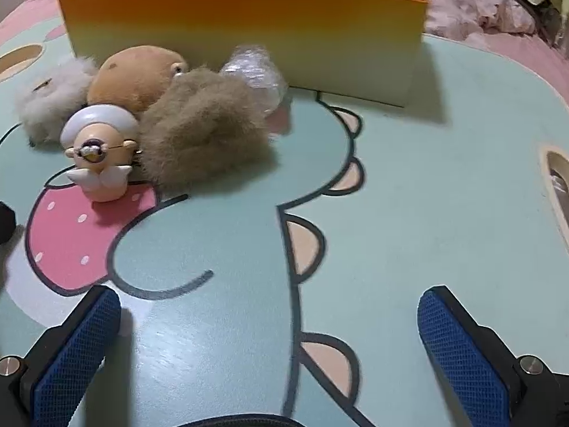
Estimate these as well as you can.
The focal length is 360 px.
To place the small figurine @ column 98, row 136 at the orange box @ column 197, row 0, which direction across the image would it travel, left or right?
Right
Is the brown fluffy ball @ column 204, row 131 thinner than 3 cm in width? Return a boolean.
False
Tell me the move, in the camera's own directions (left/right, up/down, forward/back), that brings the tan plush @ column 136, row 76 to where the brown fluffy ball @ column 204, row 131 is.
4.2 cm right, 3.5 cm down, 3.0 cm back
Relative to where the orange box @ column 197, row 0 is in the frame, is the small figurine up or down?
Down
